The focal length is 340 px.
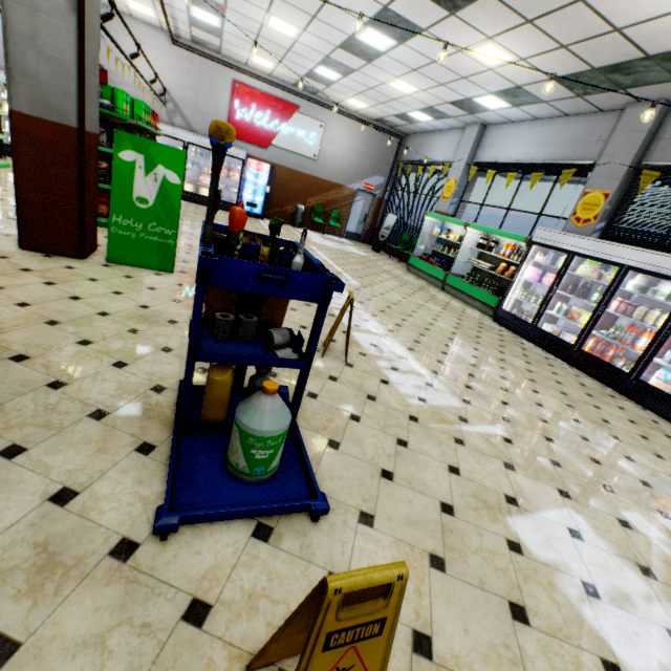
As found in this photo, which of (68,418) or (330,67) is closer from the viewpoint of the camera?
(68,418)

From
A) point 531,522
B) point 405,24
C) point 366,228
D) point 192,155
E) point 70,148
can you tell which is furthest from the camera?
point 366,228

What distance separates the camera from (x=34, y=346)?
261cm

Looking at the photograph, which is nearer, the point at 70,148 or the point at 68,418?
the point at 68,418

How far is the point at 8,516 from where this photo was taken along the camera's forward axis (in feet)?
4.93

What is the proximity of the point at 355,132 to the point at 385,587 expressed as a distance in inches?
639

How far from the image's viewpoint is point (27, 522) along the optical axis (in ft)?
4.92

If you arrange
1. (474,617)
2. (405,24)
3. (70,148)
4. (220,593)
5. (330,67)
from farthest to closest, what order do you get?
(330,67) > (405,24) > (70,148) > (474,617) > (220,593)

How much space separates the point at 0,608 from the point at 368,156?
16510 millimetres

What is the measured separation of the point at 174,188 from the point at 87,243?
1384 millimetres

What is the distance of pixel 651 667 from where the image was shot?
66.4 inches

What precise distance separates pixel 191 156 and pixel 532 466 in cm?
1432

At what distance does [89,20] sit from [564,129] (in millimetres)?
9719

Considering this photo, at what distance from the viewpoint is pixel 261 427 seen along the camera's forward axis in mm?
1765

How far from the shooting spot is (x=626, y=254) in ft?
19.1

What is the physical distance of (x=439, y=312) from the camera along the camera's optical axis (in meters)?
7.49

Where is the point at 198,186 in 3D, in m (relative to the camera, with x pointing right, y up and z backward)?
(-5.16, 5.64, -12.66)

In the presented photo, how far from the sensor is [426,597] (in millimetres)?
1691

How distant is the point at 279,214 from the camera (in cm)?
1473

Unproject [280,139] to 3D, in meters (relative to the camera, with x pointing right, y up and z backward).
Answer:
(-2.20, 7.83, -13.44)

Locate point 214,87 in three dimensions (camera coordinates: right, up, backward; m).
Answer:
(-4.37, 8.94, -12.10)

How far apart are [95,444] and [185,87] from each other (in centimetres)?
1418
